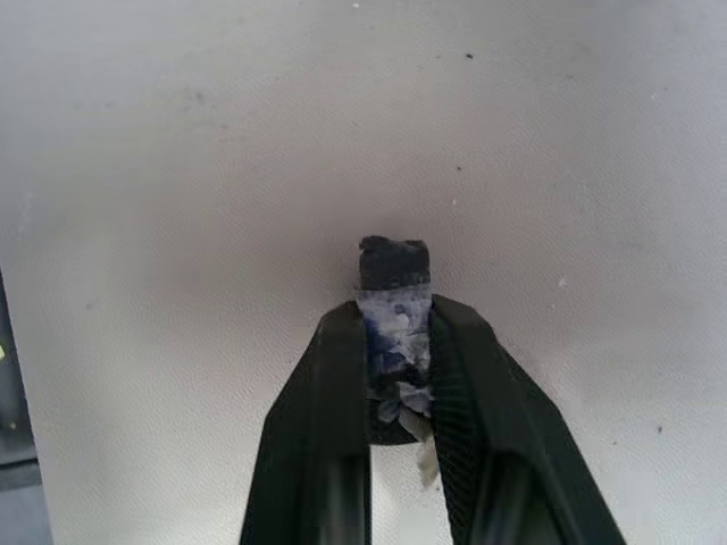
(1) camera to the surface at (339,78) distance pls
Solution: 10.5 centimeters
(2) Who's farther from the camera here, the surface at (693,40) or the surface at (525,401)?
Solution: the surface at (693,40)
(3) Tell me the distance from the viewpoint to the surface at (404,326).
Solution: 8.6 centimeters
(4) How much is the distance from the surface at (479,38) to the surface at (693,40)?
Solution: 5.3 centimeters
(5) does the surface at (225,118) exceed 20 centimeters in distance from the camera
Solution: no
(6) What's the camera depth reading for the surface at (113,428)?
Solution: 10.3 centimeters
